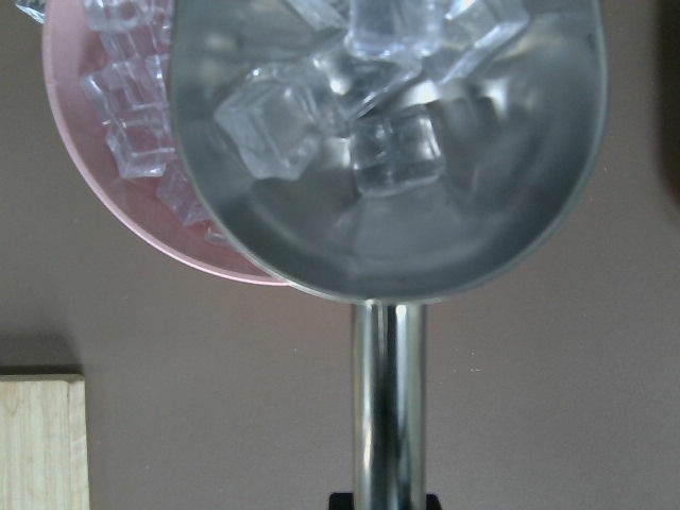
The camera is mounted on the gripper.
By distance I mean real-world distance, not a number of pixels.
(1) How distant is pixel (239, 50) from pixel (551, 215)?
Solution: Estimated: 3.4in.
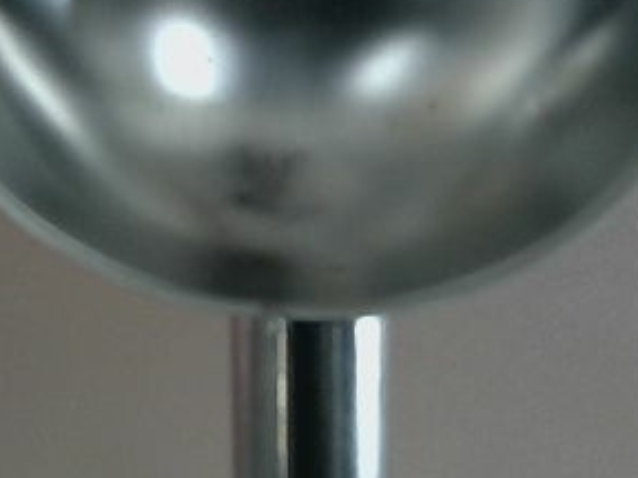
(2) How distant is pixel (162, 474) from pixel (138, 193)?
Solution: Estimated: 10.3in.
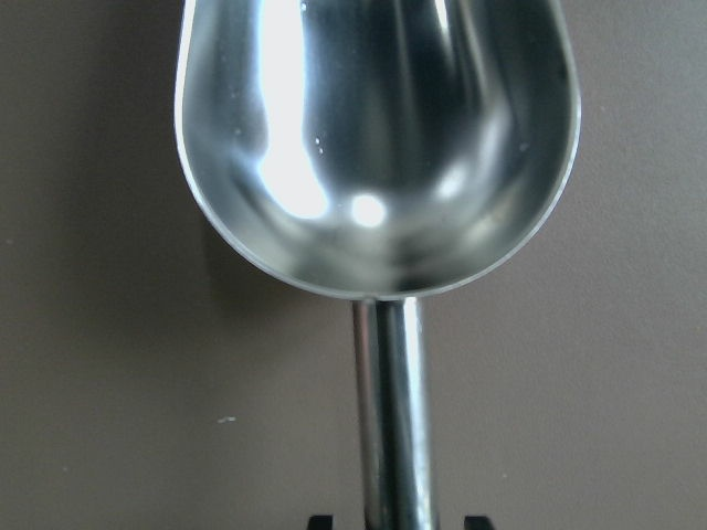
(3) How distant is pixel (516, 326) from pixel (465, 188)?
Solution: Estimated: 2.4in.
